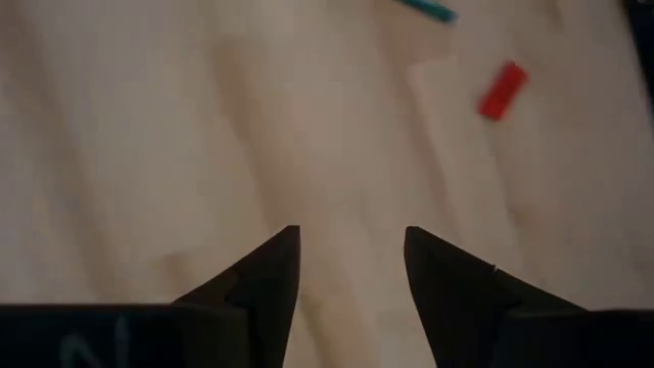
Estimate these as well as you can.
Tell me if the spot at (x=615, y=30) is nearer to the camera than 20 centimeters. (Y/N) N
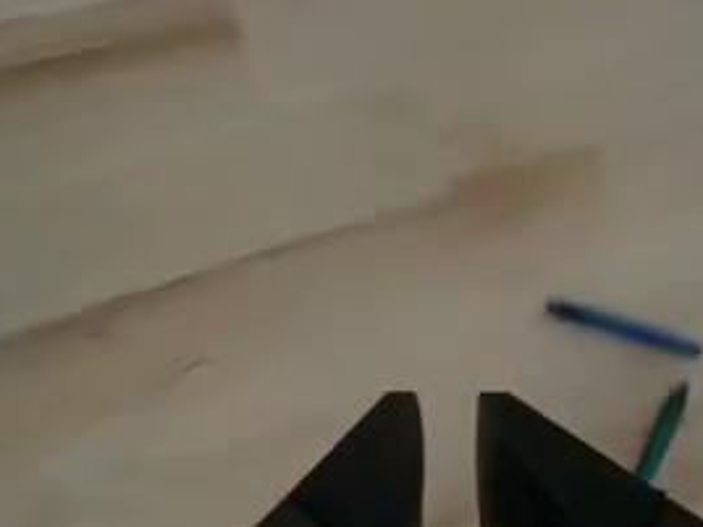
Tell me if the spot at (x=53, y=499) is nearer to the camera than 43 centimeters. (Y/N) Y
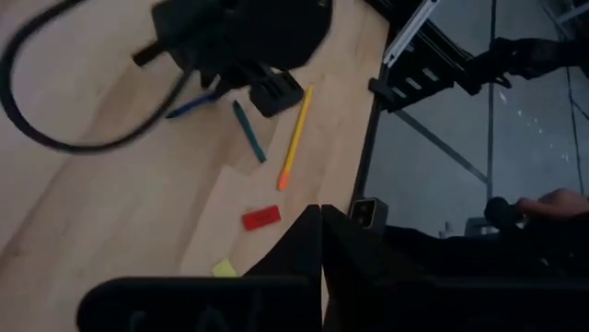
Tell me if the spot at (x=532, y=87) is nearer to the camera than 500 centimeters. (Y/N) Y
